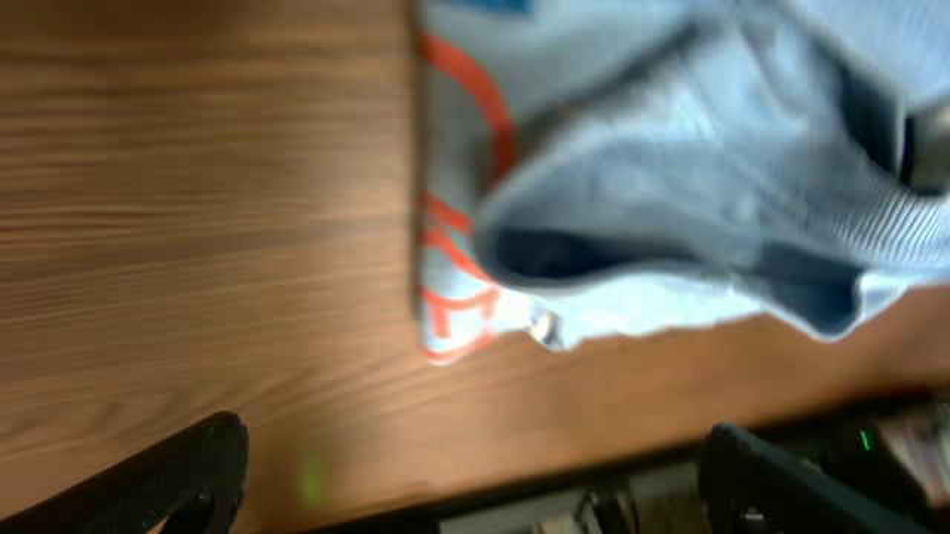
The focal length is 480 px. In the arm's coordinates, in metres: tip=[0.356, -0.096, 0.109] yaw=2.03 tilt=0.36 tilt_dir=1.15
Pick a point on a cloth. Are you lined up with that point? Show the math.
Cloth: at (664, 193)
Going straight down, the gripper lands at: (402, 155)
Offset right in the picture ≈ 0.081 m
Offset up in the picture ≈ 0.000 m
Picture right, in the arm's axes = (cos(yaw), sin(yaw)) = (cos(2.03), sin(2.03)) = (-0.443, 0.896)
Picture up, in the arm's axes = (-sin(yaw), cos(yaw)) = (-0.896, -0.443)
Move = offset right * picture right + offset up * picture up = 0.081 * (-0.443, 0.896) + 0.000 * (-0.896, -0.443) = (-0.036, 0.073) m
Goal = tip + move = (0.356, -0.096) + (-0.036, 0.073) = (0.320, -0.023) m
Length of the move = sqrt((-0.036)^2 + 0.073^2) = 0.081 m
Lined up (within 0.02 m)? 0.081 >= 0.02, so no
